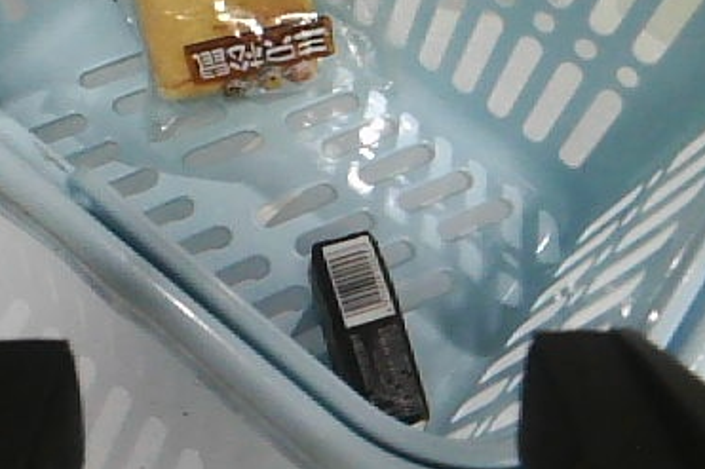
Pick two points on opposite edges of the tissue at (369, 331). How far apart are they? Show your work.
Actual span ≈ 3.0 cm
Opposite edges: (327, 344), (404, 322)
Span in the image = √((404 − 327)² + (344 − 322)²) = 80 px
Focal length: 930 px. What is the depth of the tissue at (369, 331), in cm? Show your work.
Depth = focal length × actual span ÷ span in the image = 930 × 3.0 ÷ 80 = 34.9 cm
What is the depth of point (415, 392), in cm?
32.6
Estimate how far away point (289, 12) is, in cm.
39.2
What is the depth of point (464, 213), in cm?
42.2
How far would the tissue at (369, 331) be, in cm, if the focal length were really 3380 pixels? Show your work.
Depth = focal length × actual span ÷ span in the image = 3380 × 3.0 ÷ 80 = 126.8 cm
